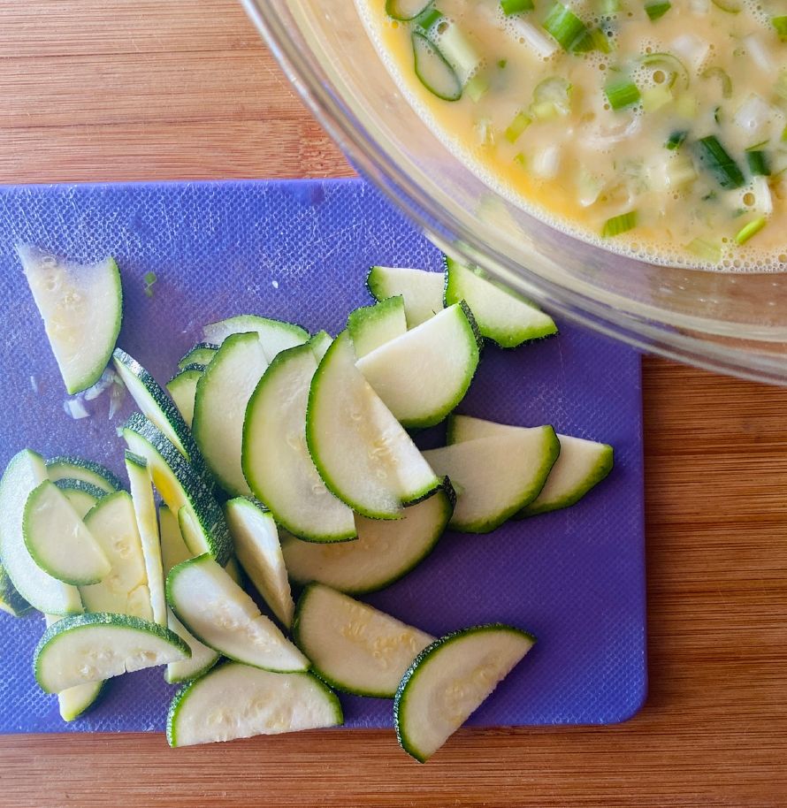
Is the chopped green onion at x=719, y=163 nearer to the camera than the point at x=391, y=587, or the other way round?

Between the point at x=391, y=587 and the chopped green onion at x=719, y=163, the one closer to the camera is the chopped green onion at x=719, y=163.

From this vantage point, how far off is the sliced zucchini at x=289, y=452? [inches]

The camera is separated from the sliced zucchini at x=289, y=452 by 14.4 inches.

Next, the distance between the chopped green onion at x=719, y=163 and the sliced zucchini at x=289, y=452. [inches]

The segment joining the chopped green onion at x=719, y=163 and the sliced zucchini at x=289, y=452 has a length of 5.1 inches.

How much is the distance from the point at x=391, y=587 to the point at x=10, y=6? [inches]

The 3D distance between the point at x=391, y=587 and the point at x=10, y=6 comes to 7.3 inches.

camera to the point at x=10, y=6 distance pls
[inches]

Looking through the camera, the point at x=10, y=6 is about 14.9 inches away.

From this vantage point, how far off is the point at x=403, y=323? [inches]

The image puts the point at x=403, y=323 at a depth of 14.6 inches.

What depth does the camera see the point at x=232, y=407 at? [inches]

The camera is separated from the point at x=232, y=407 by 14.6 inches.

